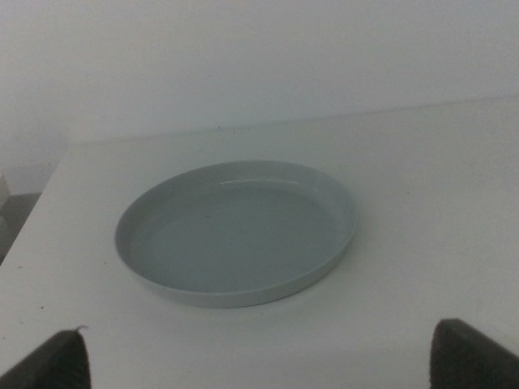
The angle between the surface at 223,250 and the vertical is 90°.
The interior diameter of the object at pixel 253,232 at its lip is 177 millimeters.
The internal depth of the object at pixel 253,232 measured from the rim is 16 millimeters.
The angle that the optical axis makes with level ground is 31°.
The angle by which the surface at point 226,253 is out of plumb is 90°.
